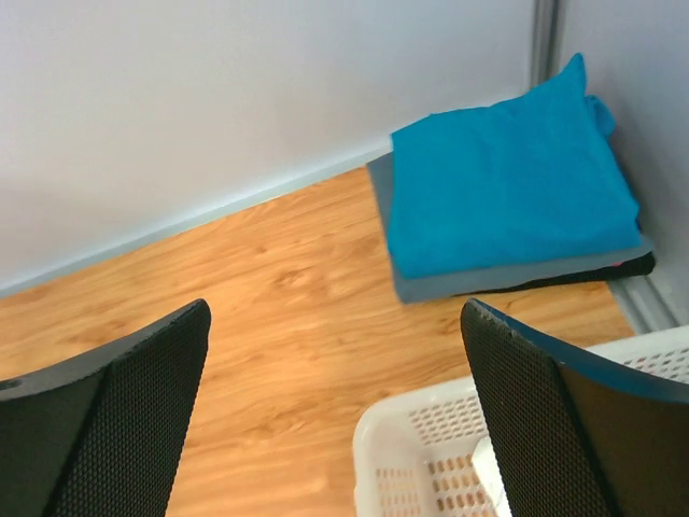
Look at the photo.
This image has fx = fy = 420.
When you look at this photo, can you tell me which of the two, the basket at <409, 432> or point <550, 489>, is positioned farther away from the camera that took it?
The basket at <409, 432>
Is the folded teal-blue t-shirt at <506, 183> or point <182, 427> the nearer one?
Point <182, 427>
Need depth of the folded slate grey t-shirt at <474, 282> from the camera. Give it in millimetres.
413 millimetres
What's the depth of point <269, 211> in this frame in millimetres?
647 millimetres
